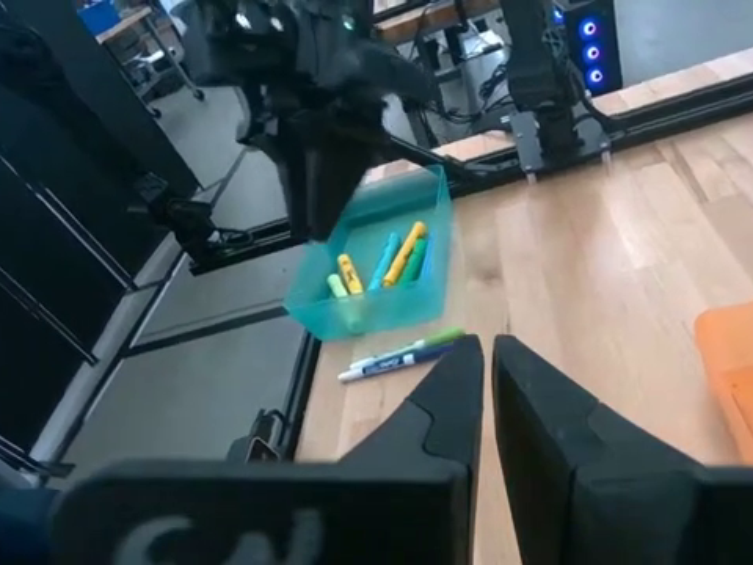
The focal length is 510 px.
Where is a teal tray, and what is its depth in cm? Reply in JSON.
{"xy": [403, 198], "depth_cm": 78.0}
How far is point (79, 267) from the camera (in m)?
2.603
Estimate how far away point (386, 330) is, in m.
0.613
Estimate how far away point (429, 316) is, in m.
0.594
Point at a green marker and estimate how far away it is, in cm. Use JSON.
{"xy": [432, 342], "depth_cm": 56.1}
